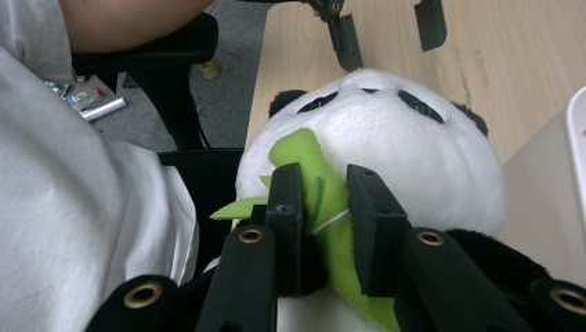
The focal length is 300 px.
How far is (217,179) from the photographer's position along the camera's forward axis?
46.4 cm

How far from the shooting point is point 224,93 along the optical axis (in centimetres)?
127.6

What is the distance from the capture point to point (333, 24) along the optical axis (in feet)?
0.746

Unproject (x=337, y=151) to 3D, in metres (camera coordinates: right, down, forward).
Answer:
(0.018, -0.006, 0.122)

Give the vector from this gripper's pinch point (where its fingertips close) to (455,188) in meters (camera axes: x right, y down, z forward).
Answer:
(0.063, 0.004, 0.020)

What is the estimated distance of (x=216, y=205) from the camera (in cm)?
44.0

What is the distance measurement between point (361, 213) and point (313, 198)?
0.059 feet

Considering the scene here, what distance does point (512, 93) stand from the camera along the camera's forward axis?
351 millimetres

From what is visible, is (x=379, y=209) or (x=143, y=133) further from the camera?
(x=143, y=133)

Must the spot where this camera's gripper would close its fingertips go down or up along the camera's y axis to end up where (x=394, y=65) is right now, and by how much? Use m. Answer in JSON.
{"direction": "up", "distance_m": 0.137}

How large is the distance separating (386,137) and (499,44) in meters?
0.375

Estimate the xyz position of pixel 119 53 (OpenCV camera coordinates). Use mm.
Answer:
(-228, -148, 393)

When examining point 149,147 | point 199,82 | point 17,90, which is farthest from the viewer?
point 199,82

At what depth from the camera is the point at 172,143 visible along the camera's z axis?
47.29 inches

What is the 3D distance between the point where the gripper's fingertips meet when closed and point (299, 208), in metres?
0.037

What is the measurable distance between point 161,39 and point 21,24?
13.9 centimetres

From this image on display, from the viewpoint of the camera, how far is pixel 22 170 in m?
0.274

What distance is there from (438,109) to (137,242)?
33.8cm

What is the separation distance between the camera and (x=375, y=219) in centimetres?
7.3

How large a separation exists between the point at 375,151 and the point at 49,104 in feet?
1.193

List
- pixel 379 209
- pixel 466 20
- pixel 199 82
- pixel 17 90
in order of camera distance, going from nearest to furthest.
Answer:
1. pixel 379 209
2. pixel 17 90
3. pixel 466 20
4. pixel 199 82

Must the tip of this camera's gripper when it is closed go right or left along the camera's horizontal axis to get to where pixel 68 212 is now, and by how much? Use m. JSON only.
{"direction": "left", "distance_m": 0.231}

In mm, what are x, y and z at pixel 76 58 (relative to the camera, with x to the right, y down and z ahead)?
(-286, -141, 394)

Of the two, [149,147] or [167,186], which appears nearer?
[167,186]

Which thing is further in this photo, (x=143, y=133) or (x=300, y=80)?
(x=143, y=133)

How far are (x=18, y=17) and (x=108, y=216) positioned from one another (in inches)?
8.50

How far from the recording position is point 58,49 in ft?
1.099
